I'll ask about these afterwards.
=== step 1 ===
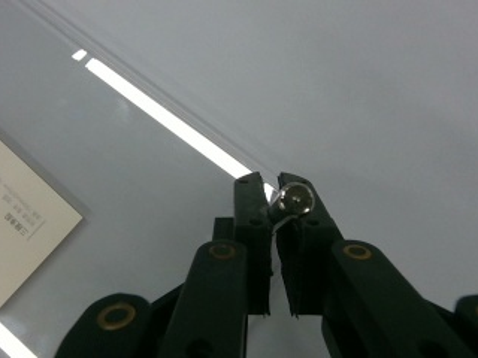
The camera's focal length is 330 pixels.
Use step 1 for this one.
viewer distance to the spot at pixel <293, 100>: 13.1 cm
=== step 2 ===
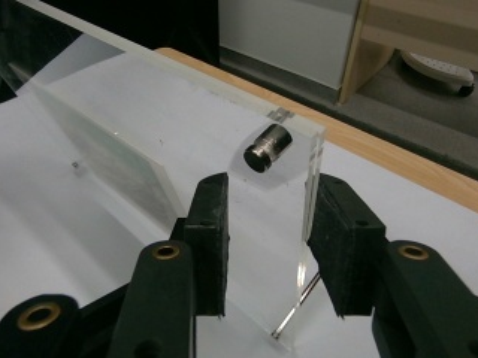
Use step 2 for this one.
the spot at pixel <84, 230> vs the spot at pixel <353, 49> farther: the spot at pixel <353, 49>
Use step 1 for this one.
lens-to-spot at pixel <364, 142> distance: 12.7 cm
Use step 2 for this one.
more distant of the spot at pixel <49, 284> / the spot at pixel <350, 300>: the spot at pixel <49, 284>
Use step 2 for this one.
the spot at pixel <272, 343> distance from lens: 26.0 cm
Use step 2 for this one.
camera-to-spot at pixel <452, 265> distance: 30.6 cm
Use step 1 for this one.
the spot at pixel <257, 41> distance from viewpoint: 13.7 cm
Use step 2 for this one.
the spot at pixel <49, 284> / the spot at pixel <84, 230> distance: 6.2 cm
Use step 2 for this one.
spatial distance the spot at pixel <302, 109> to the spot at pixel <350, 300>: 45.7 cm
